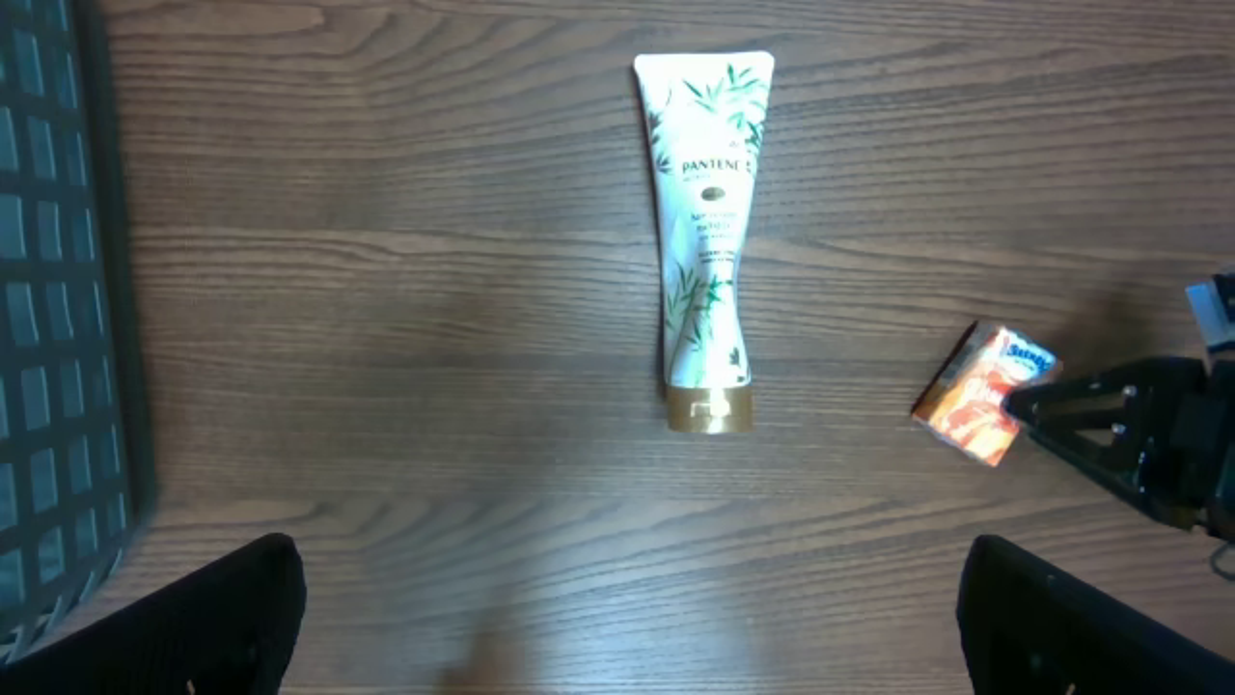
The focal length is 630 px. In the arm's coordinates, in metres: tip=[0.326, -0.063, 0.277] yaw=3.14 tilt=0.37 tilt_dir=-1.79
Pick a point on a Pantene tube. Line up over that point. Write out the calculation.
Pantene tube: at (705, 232)
Where the gripper would land: (575, 361)
Error right in the picture ~ 0.070 m
Error up in the picture ~ 0.075 m
Picture right, in the arm's axes = (cos(yaw), sin(yaw)) = (cos(3.14), sin(3.14)) = (-1.000, 0.002)
Picture up, in the arm's axes = (-sin(yaw), cos(yaw)) = (-0.002, -1.000)
Move = error right * picture right + error up * picture up = 0.070 * (-1.000, 0.002) + 0.075 * (-0.002, -1.000) = (-0.070, -0.075) m
Target = tip + move = (0.326, -0.063) + (-0.070, -0.075) = (0.256, -0.138) m
Distance to move = sqrt((-0.070)**2 + (-0.075)**2) = 0.103 m
Lined up before the move (within 0.02 m)? 0.103 >= 0.02, so no
